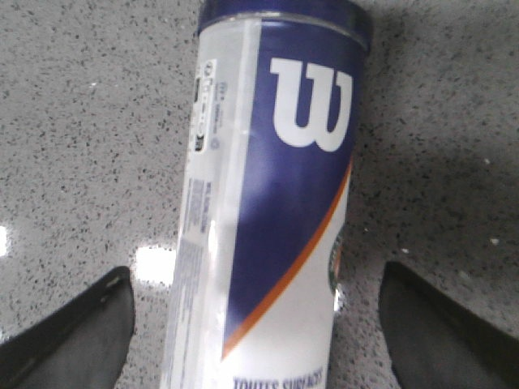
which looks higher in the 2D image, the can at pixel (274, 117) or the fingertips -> The can at pixel (274, 117).
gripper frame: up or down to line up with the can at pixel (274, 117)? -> Up.
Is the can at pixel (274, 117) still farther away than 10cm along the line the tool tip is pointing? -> Nope.
